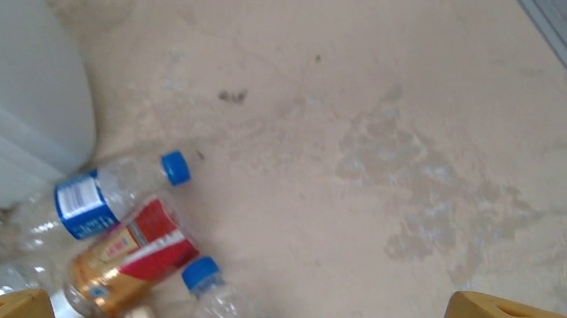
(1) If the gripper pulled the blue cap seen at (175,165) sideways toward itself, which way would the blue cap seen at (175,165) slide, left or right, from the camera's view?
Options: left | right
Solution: right
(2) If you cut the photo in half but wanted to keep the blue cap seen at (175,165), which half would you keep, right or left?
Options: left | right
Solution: left
